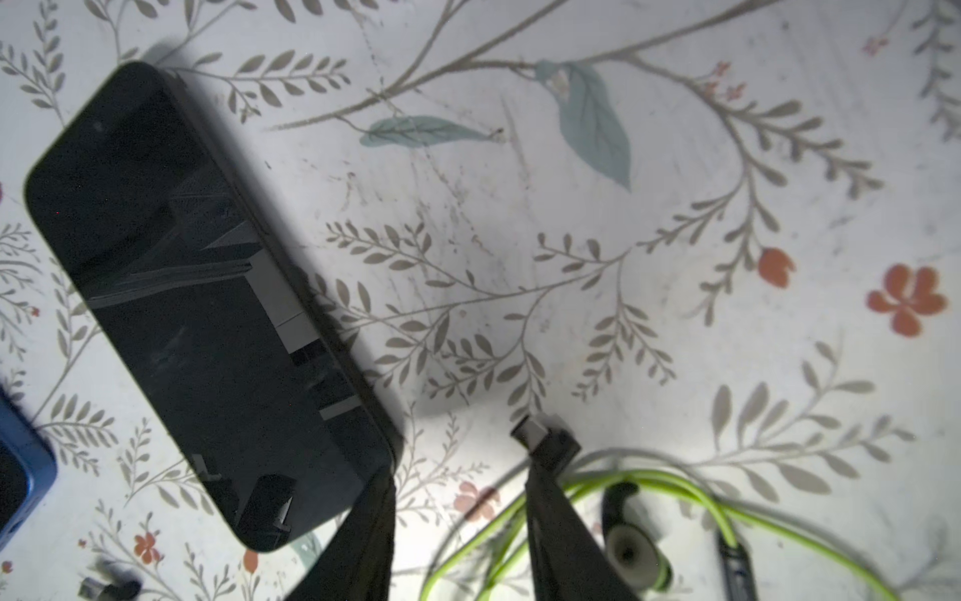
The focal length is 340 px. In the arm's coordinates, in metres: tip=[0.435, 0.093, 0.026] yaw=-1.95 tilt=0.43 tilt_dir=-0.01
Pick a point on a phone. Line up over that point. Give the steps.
Phone: at (145, 211)
Where the gripper would land: (475, 459)
Offset right in the picture ≈ -0.108 m
Offset up in the picture ≈ 0.074 m
Picture right, in the arm's axes = (cos(yaw), sin(yaw)) = (cos(-1.95), sin(-1.95)) = (-0.370, -0.929)
Picture up, in the arm's axes = (-sin(yaw), cos(yaw)) = (0.929, -0.370)
Move = offset right * picture right + offset up * picture up = -0.108 * (-0.370, -0.929) + 0.074 * (0.929, -0.370) = (0.109, 0.073) m
Goal = tip + move = (0.435, 0.093) + (0.109, 0.073) = (0.544, 0.166) m
Distance to move = sqrt(0.109^2 + 0.073^2) = 0.131 m
Lined up to begin with (within 0.02 m)? 0.131 >= 0.02, so no
